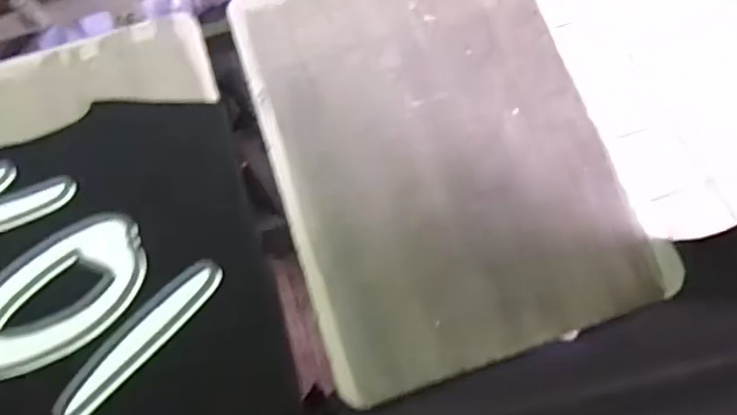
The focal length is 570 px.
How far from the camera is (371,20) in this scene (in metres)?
0.75

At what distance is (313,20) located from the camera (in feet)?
2.46

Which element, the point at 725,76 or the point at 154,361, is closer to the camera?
the point at 154,361

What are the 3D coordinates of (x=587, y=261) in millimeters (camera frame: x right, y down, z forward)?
(249, 61, 650)

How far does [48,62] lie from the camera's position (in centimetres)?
74.3

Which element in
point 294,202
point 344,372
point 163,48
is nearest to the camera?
point 344,372

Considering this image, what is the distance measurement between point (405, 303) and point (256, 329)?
166 mm

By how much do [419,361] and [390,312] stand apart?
5.9 centimetres

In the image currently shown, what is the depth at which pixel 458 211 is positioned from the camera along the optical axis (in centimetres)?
67.2

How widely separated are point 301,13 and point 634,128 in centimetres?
121.4

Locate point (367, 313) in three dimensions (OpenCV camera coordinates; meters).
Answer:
(-0.001, 0.116, 0.636)

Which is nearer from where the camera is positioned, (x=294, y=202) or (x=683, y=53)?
(x=294, y=202)

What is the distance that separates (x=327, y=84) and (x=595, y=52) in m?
1.25

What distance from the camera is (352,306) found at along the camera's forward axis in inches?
25.17

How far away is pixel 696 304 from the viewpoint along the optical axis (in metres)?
0.60

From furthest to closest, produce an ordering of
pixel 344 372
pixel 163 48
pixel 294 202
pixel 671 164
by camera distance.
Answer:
pixel 671 164 > pixel 163 48 > pixel 294 202 > pixel 344 372

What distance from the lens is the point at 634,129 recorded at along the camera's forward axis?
63.56 inches

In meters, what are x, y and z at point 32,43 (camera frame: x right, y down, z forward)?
(-0.890, -0.436, 1.496)

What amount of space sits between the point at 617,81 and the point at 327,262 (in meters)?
1.30

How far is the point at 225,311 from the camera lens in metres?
0.65

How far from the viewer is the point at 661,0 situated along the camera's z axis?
180.7cm

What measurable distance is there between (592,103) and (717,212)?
0.44 m

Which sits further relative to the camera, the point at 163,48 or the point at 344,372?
the point at 163,48
